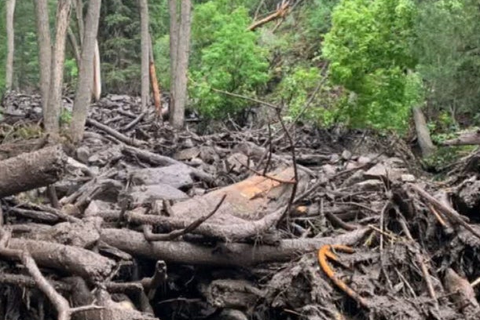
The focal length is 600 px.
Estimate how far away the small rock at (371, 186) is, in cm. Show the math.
Edge pixels: (355, 191), (385, 185)
Actual span: about 31.2 cm
Span in the image = sqrt((385 - 355)^2 + (191 - 185)^2) = 31 px
Distance = focal length * actual span / span in the image = 600 * 31.2 / 31 = 603.9 cm
